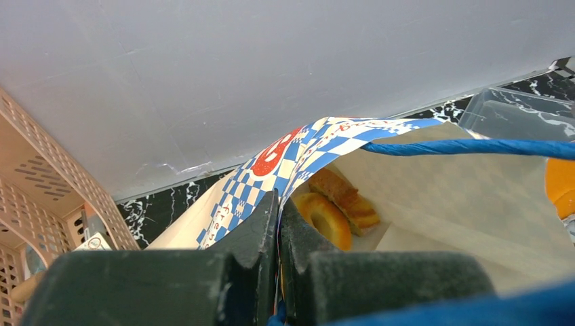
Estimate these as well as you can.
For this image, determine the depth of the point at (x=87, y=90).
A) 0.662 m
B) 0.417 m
B)
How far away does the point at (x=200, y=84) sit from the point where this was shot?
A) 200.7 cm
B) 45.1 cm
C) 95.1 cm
B)
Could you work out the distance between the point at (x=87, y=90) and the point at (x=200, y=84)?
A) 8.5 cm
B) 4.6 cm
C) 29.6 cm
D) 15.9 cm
D)
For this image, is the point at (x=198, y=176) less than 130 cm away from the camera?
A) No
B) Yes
B)
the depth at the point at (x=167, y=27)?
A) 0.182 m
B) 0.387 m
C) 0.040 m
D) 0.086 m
B)
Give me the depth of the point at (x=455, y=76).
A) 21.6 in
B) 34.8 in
A)
